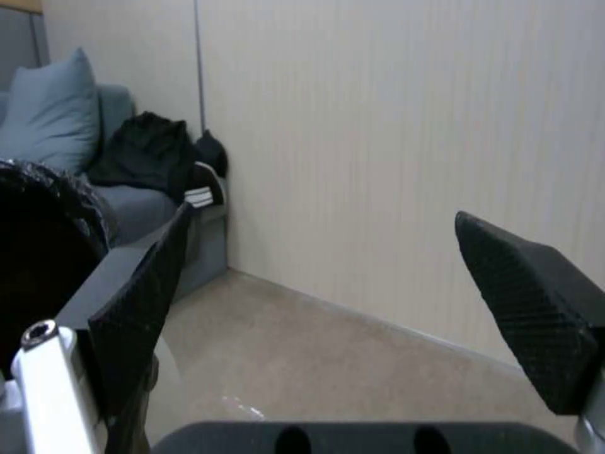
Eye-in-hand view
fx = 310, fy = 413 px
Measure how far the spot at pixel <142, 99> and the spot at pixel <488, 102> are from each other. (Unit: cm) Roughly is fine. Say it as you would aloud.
one hundred twenty-nine centimetres
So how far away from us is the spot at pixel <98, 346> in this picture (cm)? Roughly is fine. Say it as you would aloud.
seven centimetres
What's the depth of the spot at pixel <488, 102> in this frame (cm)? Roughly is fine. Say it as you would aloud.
sixty-nine centimetres
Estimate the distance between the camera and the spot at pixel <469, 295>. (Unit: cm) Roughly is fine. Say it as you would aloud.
seventy-seven centimetres
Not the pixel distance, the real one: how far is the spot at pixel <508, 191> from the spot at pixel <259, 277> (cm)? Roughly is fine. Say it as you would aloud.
seventy-nine centimetres
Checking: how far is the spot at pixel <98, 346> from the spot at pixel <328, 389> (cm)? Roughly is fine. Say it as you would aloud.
sixty-eight centimetres
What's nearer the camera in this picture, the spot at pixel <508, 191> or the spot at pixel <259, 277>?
the spot at pixel <508, 191>
